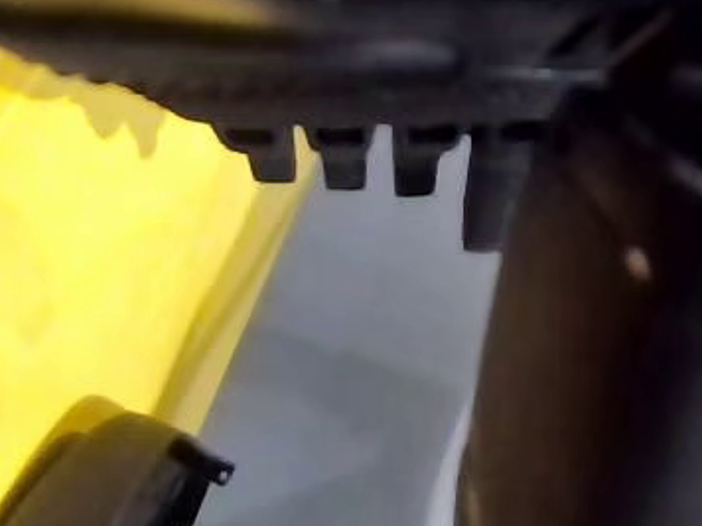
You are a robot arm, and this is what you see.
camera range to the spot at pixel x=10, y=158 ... 16.7cm
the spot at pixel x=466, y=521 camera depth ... 7.2cm
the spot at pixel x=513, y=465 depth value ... 6.1cm
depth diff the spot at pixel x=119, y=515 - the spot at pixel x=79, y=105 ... 5.3cm
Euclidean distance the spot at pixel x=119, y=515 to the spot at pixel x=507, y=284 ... 23.3cm
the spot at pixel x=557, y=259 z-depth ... 5.5cm
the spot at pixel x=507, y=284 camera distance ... 6.4cm
